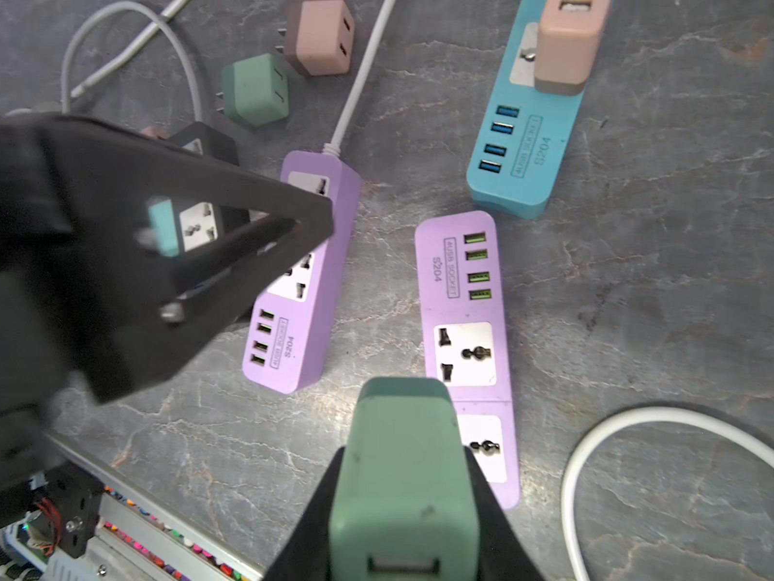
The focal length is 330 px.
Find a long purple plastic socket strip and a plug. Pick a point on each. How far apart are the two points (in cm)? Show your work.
Long purple plastic socket strip: at (297, 340), depth ≈ 22.7 cm
Plug: at (316, 47), depth ≈ 24.0 cm
Offset in the image plane ≈ 19.9 cm
Depth offset = 24.0 − 22.7 = 1.3 cm
Straight-line distance = √(offset in the image plane² + depth offset²) = √(19.9² + 1.3²) = 19.9 cm
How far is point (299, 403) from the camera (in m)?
0.258
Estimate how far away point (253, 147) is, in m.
0.286
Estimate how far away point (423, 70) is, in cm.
24.1
